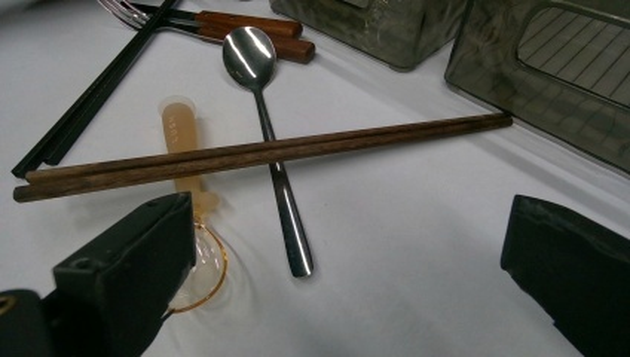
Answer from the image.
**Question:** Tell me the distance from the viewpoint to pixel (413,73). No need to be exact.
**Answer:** 8 inches.

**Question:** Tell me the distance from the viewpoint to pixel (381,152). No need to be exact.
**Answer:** 7 inches.

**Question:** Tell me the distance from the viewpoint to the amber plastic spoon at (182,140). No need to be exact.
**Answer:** 7 inches.

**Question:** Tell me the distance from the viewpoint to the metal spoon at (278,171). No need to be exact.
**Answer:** 7 inches.

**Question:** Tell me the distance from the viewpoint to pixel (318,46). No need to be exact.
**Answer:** 10 inches.

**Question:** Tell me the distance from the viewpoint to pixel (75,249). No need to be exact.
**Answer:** 6 inches.

